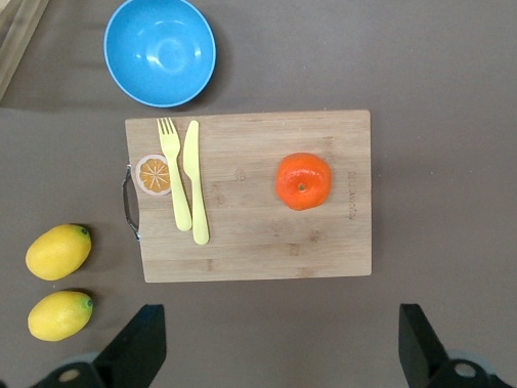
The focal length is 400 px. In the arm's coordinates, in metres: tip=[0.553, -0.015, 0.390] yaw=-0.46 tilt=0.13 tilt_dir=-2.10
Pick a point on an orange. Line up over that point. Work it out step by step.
Orange: at (303, 178)
Spot straight below the gripper: (302, 151)
Offset right in the picture ≈ 0.001 m
Offset up in the picture ≈ -0.026 m
Picture right, in the arm's axes = (cos(yaw), sin(yaw)) = (cos(-0.46), sin(-0.46)) = (0.896, -0.444)
Picture up, in the arm's axes = (-sin(yaw), cos(yaw)) = (0.444, 0.896)
Move = offset right × picture right + offset up × picture up = 0.001 × (0.896, -0.444) + (-0.026) × (0.444, 0.896) = (-0.011, -0.024) m
New position = tip + move = (0.553, -0.015) + (-0.011, -0.024) = (0.542, -0.039) m
Distance to move = √((-0.011)² + (-0.024)²) = 0.026 m
Lined up before moving (within 0.02 m)? 0.026 ≥ 0.02, so no
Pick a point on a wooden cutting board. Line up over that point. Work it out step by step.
Wooden cutting board: at (262, 240)
Spot straight below the gripper: (302, 151)
Offset right in the picture ≈ -0.060 m
Offset up in the picture ≈ -0.129 m
Picture right, in the arm's axes = (cos(yaw), sin(yaw)) = (cos(-0.46), sin(-0.46)) = (0.896, -0.444)
Picture up, in the arm's axes = (-sin(yaw), cos(yaw)) = (0.444, 0.896)
Move = offset right × picture right + offset up × picture up = -0.060 × (0.896, -0.444) + (-0.129) × (0.444, 0.896) = (-0.111, -0.089) m
New position = tip + move = (0.553, -0.015) + (-0.111, -0.089) = (0.442, -0.104) m
Distance to move = √((-0.111)² + (-0.089)²) = 0.142 m
Lined up before moving (within 0.02 m)? 0.142 ≥ 0.02, so no
